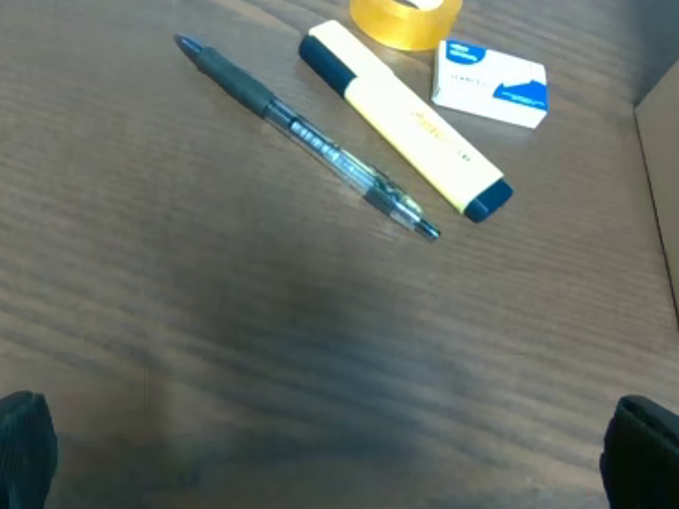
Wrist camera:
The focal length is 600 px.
Q1. I'm wondering whether the yellow highlighter seen at <420, 134> is less wide than 1 cm. (Y/N)
A1. N

Q2. length the yellow highlighter seen at <420, 134> please
A2. 11.6 cm

Q3. Depth reading at the black pen seen at <248, 91>?
A3. 25.5 cm

Q4. I'd like the distance from the camera to the yellow highlighter seen at <420, 134>.
A4. 25.5 cm

